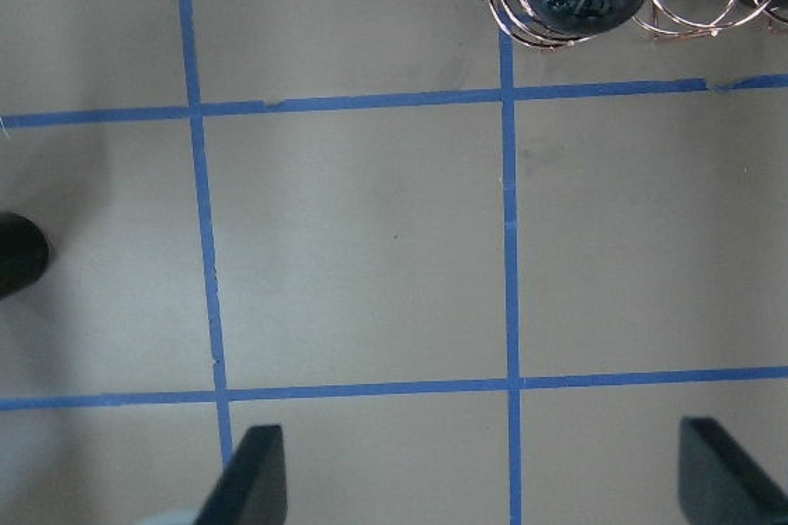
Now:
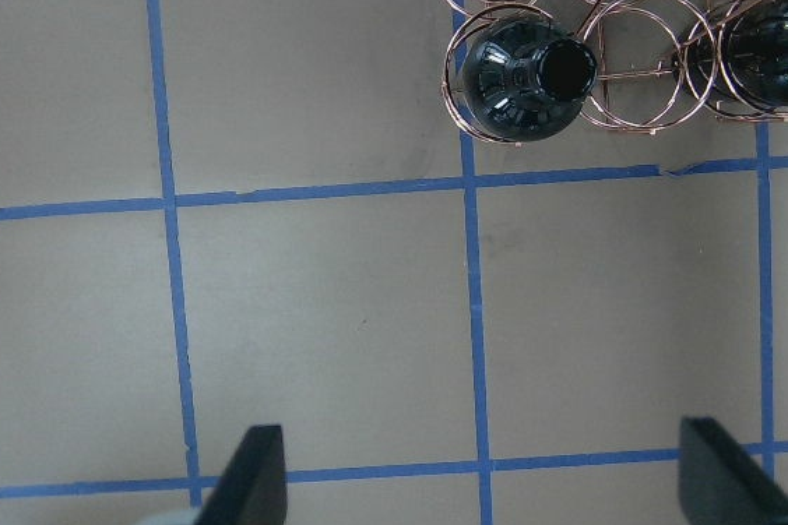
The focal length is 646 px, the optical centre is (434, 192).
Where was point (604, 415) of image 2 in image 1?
[637, 335]
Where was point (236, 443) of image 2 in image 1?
[265, 357]
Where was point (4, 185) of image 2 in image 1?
[23, 90]
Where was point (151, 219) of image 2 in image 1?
[176, 129]
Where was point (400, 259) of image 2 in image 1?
[433, 173]
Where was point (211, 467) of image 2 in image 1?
[238, 381]
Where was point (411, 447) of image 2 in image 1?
[441, 364]
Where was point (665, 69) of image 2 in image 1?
out of view
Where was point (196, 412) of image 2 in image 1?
[224, 326]
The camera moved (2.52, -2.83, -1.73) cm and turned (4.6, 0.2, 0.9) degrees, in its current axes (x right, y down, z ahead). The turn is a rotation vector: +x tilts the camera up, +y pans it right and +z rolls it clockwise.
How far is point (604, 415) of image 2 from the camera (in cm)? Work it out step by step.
In image 1: (637, 335)
Lens distortion: small
With the camera's turn undone = (637, 335) rotated by (-4.6, -0.2, -0.9) degrees = (641, 387)
Shift in x = 641 − 604 = 37 px
Pixels from centre = 641 − 434 = 207 px
Depth = (focal length × move right − pixels from centre × move ahead) / shift = (646 × 2.52 − 207 × (-1.73)) / 37 = (1627.92 − (-358.11)) / 37 = 1986.03 / 37 = 53.7 cm
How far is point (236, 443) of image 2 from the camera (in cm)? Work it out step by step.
In image 1: (265, 357)
Lens distortion: small
With the camera's turn undone = (265, 357) rotated by (-4.6, -0.2, -0.9) degrees = (262, 416)
Shift in y = 416 − 443 = -27 px
Pixels from centre = 416 − 192 = 224 px
Depth = (focal length × move down − pixels from centre × move ahead) / shift = (646 × (-2.83) − 224 × (-1.73)) / (-27) = (-1828.18 − (-387.52)) / (-27) = -1440.66 / (-27) = 53.4 cm
